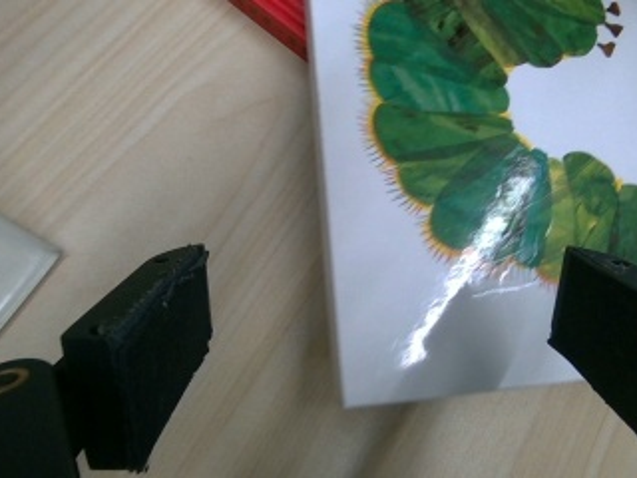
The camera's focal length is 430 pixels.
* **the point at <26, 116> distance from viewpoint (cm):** 14
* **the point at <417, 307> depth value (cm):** 11
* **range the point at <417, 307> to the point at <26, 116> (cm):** 14
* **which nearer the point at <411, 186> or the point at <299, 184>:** point at <411, 186>
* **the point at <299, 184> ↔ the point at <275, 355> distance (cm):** 6
